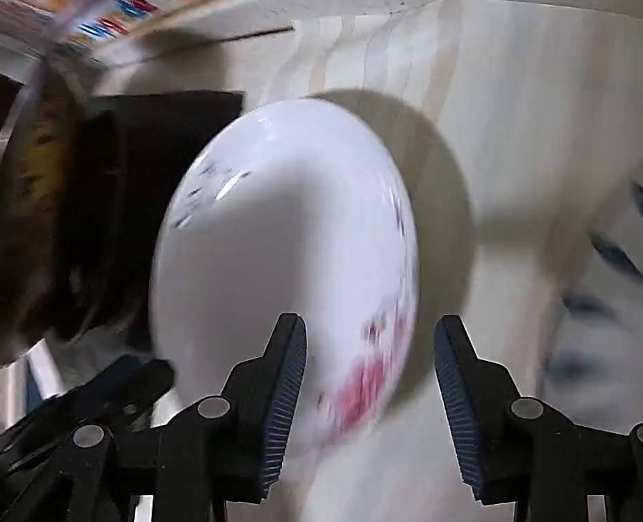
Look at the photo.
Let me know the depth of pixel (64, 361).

about 48.4 centimetres

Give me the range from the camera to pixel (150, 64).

about 43.9 centimetres

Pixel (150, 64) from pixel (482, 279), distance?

about 44.9 centimetres

